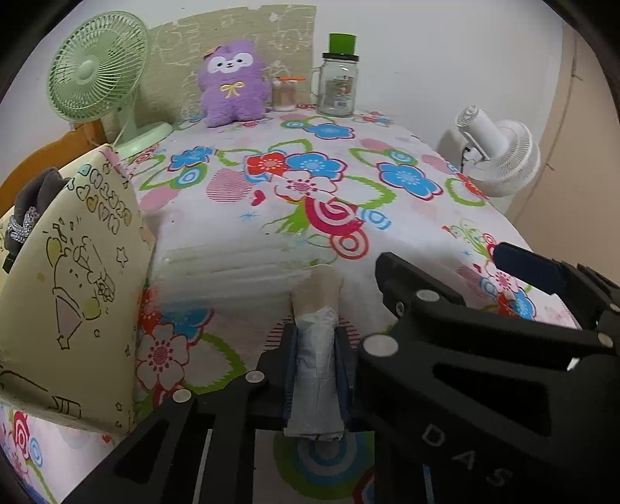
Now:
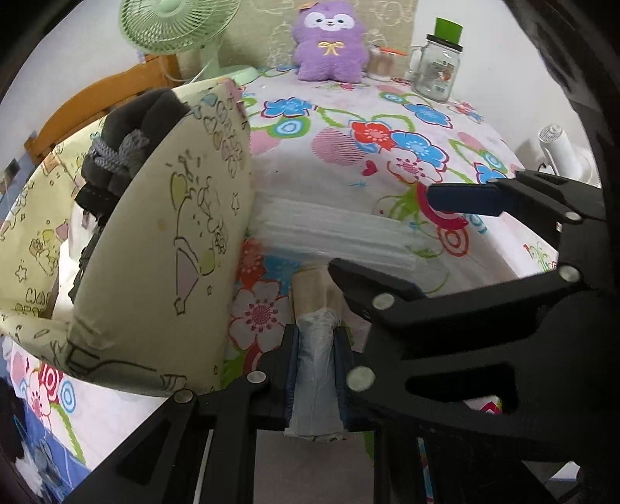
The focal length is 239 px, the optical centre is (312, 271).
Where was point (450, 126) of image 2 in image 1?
[352, 136]
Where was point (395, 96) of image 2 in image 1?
[297, 122]
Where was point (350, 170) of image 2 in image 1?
[240, 203]
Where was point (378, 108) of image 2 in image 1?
[277, 138]
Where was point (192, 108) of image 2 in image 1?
[69, 181]
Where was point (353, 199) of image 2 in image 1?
[240, 230]
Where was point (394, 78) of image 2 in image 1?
[300, 105]
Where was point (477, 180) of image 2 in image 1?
[379, 179]
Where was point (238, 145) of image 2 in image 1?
[120, 204]
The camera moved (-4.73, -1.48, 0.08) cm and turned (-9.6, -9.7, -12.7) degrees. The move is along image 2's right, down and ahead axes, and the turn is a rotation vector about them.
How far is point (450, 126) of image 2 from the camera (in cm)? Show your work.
In image 1: (352, 136)
Lens distortion: too large to triangulate
Depth by eye ≈ 27.1 cm
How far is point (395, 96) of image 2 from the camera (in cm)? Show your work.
In image 1: (297, 122)
Lens distortion: too large to triangulate
Depth by eye ≈ 31.3 cm
